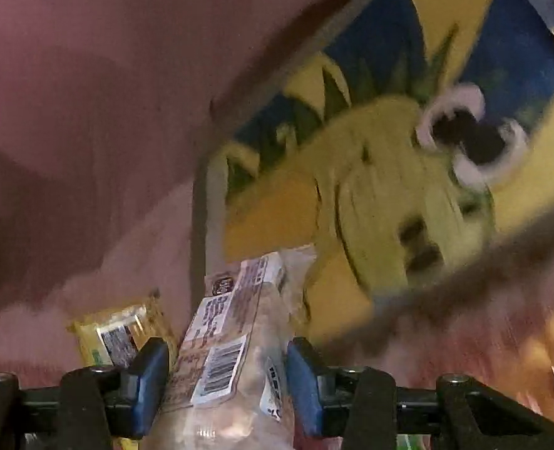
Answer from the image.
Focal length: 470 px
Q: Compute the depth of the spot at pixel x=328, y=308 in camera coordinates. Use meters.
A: About 0.30 m
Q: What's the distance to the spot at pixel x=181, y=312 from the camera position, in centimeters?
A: About 43 cm
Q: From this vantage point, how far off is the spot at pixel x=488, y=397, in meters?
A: About 0.08 m
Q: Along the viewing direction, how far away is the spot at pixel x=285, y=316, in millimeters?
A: About 139 mm
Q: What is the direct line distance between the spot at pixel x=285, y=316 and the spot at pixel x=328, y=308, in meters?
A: About 0.17 m
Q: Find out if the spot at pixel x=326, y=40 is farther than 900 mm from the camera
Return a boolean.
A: False
